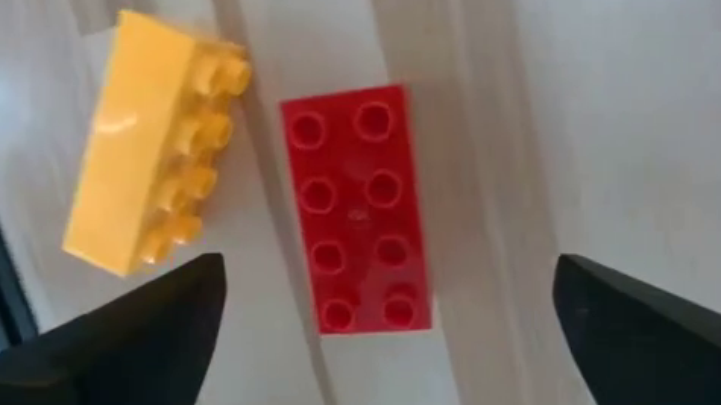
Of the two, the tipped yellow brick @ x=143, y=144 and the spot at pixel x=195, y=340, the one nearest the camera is the spot at pixel x=195, y=340.
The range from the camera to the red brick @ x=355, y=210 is 0.117 m.
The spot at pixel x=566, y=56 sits 0.122 m from the camera.
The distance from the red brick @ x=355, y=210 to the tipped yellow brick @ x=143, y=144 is 0.051 m.
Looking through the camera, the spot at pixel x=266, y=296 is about 0.153 m away.
